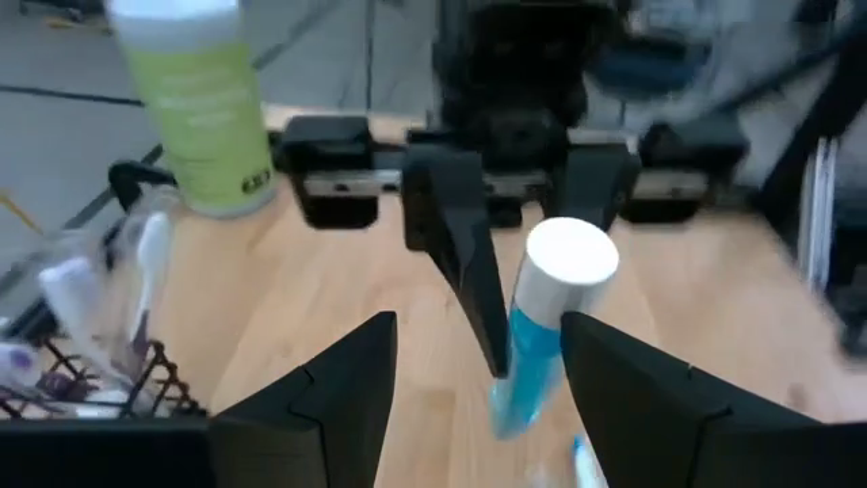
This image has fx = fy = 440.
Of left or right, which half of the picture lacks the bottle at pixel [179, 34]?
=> right
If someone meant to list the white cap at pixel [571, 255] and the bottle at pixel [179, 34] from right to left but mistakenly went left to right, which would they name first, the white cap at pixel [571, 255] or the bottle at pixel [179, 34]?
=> the bottle
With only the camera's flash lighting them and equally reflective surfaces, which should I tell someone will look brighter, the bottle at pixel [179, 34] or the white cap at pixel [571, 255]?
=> the white cap
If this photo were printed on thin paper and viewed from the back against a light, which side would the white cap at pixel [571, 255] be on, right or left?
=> left
